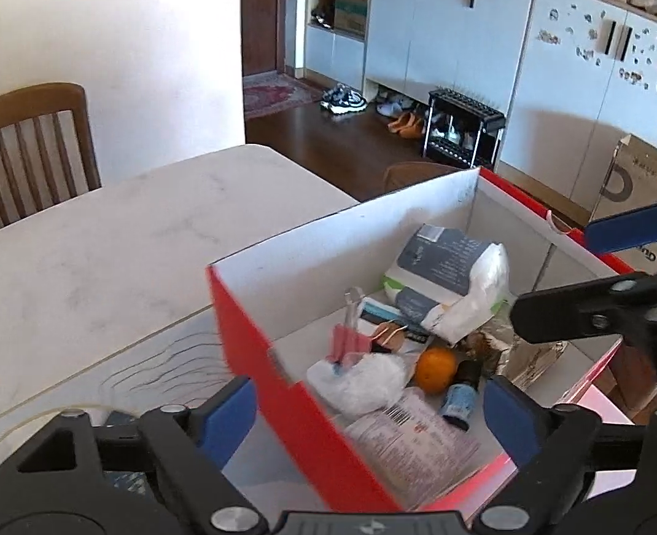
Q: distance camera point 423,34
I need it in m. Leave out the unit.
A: 2.115
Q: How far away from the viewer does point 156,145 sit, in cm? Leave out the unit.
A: 125.6
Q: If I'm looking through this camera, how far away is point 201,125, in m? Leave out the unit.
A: 1.317
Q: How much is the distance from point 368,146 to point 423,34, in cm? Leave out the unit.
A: 66.8
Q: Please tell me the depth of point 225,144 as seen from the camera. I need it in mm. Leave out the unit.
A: 1405
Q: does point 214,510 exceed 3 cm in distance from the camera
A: Yes.
